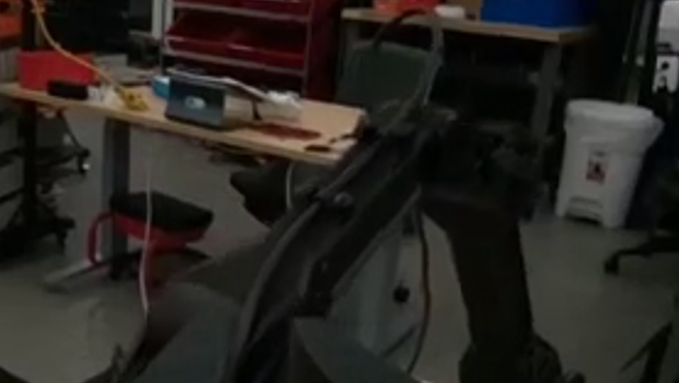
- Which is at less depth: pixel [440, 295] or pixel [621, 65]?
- Should be pixel [440, 295].
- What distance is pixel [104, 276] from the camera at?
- It's about 10.4 feet away.
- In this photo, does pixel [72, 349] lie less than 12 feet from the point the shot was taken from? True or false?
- True
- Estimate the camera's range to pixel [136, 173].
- I'd say 11.0 feet.
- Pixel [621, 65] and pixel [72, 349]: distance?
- roughly 12.5 feet
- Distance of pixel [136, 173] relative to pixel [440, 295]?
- I'd say 4.6 feet.
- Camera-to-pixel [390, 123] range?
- Roughly 1.6 feet from the viewpoint.
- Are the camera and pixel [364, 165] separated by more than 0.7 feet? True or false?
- True
